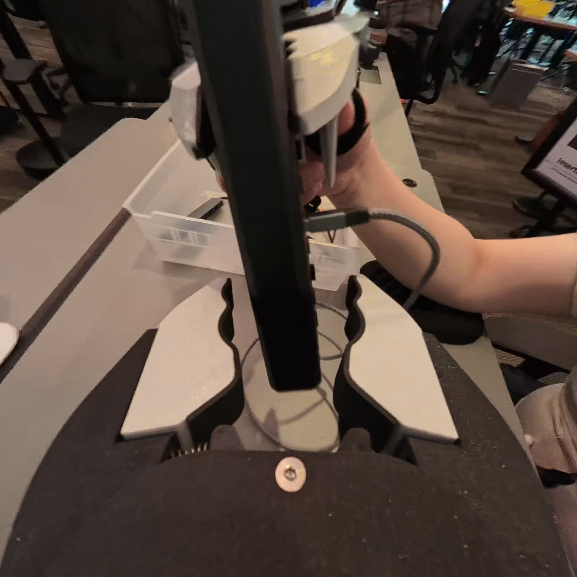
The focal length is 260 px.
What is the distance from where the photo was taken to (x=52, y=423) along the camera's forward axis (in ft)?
0.829

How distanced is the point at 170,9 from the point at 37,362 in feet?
4.827

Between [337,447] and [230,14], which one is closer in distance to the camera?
[230,14]

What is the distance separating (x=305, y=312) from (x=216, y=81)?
75 mm

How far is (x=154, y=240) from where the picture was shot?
1.129 ft

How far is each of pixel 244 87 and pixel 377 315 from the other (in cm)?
8.3

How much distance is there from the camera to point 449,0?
59.02 inches

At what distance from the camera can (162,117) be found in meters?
0.717

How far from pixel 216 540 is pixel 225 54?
103mm

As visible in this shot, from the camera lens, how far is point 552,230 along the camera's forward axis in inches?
63.68

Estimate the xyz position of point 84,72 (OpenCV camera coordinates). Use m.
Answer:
(-0.865, -0.917, 1.136)

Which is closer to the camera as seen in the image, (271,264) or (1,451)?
(271,264)

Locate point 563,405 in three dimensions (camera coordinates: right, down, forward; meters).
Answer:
(0.373, 0.158, 0.334)

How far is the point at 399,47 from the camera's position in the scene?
1571 millimetres

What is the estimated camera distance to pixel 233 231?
29.9 centimetres

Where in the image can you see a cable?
(405,221)

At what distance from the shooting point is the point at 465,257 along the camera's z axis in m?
0.329

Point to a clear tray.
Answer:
[187,233]

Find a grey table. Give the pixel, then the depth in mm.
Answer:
[119, 288], 352 mm

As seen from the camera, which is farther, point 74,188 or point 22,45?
point 22,45
